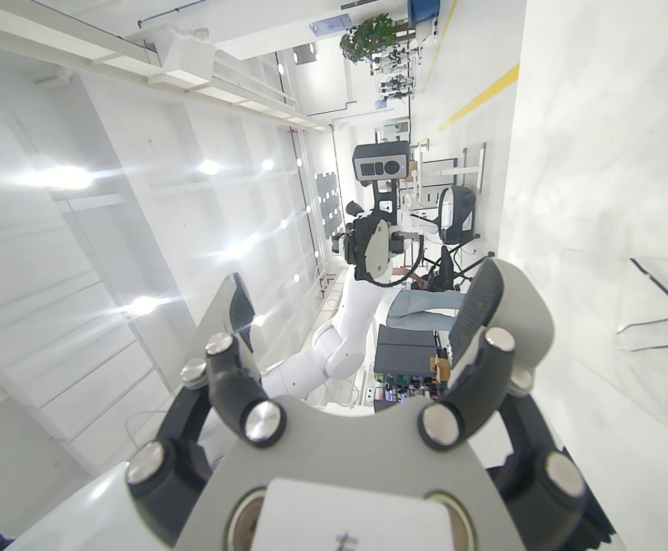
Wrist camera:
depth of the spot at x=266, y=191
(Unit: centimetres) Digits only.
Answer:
579
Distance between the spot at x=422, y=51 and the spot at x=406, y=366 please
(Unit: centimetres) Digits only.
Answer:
645
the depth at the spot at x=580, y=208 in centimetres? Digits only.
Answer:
23
